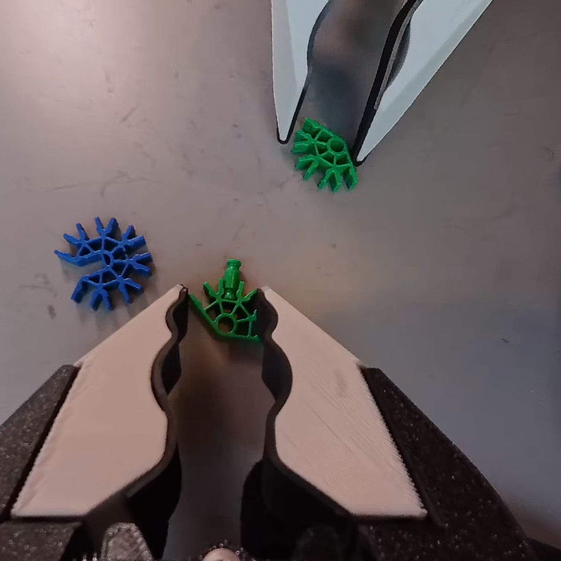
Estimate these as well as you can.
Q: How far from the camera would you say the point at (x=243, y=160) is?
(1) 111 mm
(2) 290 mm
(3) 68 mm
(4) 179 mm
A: 4
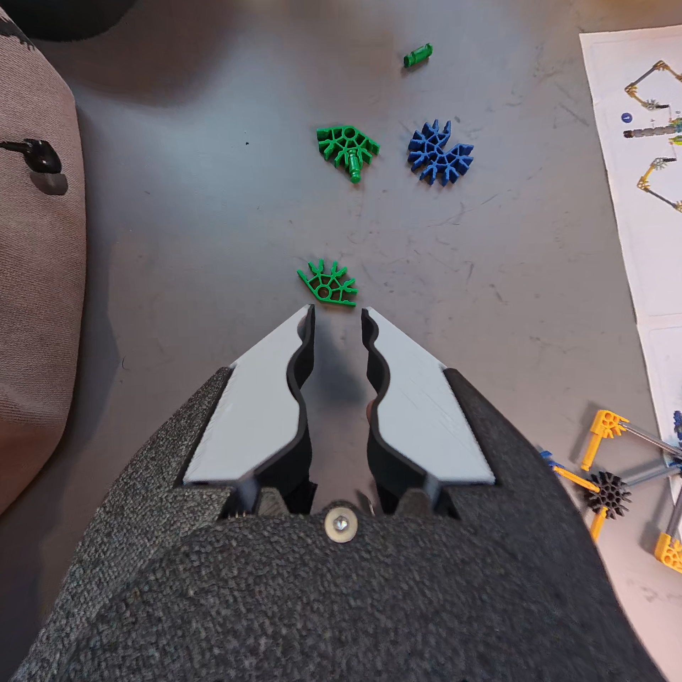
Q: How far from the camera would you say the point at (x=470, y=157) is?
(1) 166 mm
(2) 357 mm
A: 1
